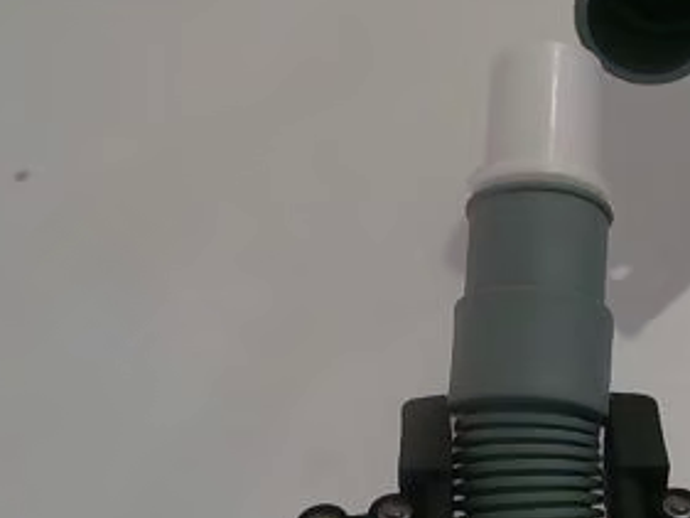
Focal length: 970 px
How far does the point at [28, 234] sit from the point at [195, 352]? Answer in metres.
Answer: 0.088 metres
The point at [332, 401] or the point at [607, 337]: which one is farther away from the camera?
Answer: the point at [332, 401]
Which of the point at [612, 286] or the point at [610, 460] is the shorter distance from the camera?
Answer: the point at [610, 460]
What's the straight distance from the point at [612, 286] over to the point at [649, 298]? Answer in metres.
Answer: 0.013 metres
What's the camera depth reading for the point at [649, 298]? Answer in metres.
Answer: 0.304 metres
